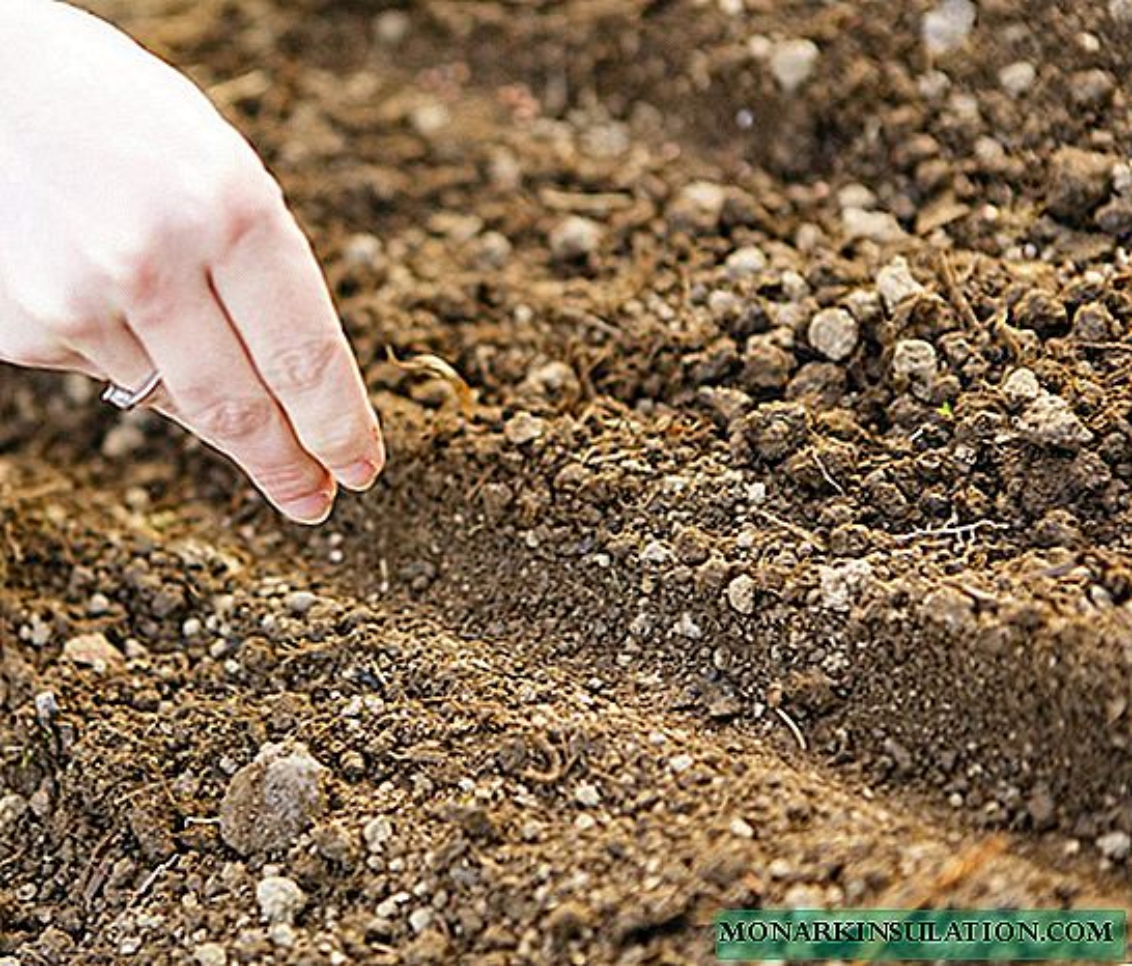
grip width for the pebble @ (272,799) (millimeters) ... 27
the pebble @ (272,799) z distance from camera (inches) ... 24.3
